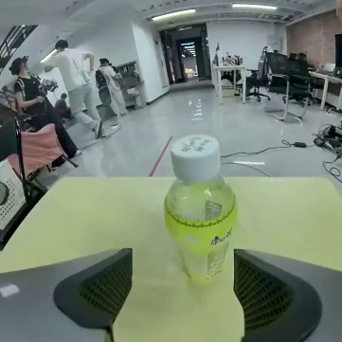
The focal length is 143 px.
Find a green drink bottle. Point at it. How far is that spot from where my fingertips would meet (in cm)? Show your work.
Where the fingertips would meet: at (172, 247), depth: about 10.7 cm
Green drink bottle: at (200, 209), depth: about 9.1 cm
Forward = object depth - fingertip depth = 9.1 - 10.7 = -1.6 cm
Right of the fingertips: about 1.9 cm
Down from the fingertips: about -3.4 cm
Total distance = sqrt(forward^2 + right^2 + down^2) = sqrt((-1.6)^2 + 1.9^2 + (-3.4)^2) = 4.2 cm
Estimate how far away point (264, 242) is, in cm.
23.0
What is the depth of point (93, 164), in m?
1.55
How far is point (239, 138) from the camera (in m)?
1.44
